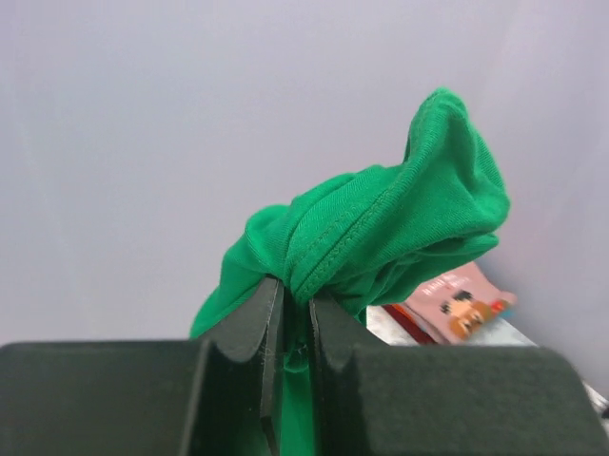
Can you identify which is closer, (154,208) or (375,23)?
(154,208)

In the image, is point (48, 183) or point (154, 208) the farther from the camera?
point (154, 208)

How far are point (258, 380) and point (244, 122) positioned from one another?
470 millimetres

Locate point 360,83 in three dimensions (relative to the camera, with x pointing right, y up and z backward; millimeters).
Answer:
(99, 234, -585)

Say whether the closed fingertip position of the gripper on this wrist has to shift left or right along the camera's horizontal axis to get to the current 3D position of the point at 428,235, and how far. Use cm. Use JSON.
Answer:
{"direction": "right", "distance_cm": 4.3}

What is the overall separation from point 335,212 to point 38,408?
3.96 inches

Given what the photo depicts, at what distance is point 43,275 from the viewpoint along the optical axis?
446mm

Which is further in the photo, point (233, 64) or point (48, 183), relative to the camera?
point (233, 64)

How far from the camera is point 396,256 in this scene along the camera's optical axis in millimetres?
120

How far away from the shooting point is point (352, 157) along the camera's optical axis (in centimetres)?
67.3

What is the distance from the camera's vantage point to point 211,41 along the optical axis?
1.369 feet

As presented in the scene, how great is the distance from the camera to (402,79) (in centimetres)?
63.5

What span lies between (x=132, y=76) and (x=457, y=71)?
0.59m

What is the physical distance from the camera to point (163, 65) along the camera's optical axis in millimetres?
401

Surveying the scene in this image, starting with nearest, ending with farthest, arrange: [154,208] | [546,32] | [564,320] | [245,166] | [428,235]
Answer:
[428,235] → [154,208] → [245,166] → [546,32] → [564,320]

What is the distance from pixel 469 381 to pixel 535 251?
3.052 feet

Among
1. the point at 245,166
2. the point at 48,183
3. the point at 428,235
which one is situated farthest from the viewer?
the point at 245,166

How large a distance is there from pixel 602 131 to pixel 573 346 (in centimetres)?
46.1

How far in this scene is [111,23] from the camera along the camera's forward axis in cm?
35.3

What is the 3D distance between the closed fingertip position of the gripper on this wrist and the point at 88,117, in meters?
0.35

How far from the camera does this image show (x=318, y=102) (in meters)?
0.56

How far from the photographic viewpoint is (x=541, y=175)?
0.75m

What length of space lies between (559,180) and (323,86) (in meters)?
0.53

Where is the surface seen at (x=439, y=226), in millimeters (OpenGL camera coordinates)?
(45, 2, -119)

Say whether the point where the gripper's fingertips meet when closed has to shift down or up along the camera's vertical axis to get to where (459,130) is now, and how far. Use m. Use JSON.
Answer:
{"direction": "up", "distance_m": 0.052}

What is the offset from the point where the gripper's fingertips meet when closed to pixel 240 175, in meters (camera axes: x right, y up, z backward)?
(-0.081, 0.100, -0.394)

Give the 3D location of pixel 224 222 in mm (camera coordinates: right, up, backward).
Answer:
(-112, 13, -575)
